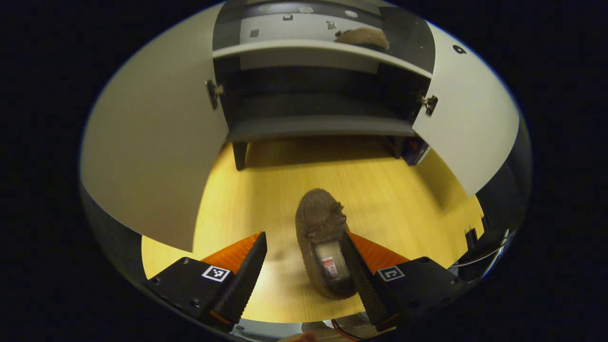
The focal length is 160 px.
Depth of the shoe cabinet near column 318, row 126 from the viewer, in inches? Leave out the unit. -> 12.0
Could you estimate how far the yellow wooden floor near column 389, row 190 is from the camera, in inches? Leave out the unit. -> 14.6
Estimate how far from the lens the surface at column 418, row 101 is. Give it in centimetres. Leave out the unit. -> 27.2
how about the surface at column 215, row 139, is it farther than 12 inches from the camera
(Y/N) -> N.
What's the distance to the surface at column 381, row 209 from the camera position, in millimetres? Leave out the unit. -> 333
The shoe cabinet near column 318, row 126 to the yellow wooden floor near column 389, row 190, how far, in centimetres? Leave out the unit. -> 27.3
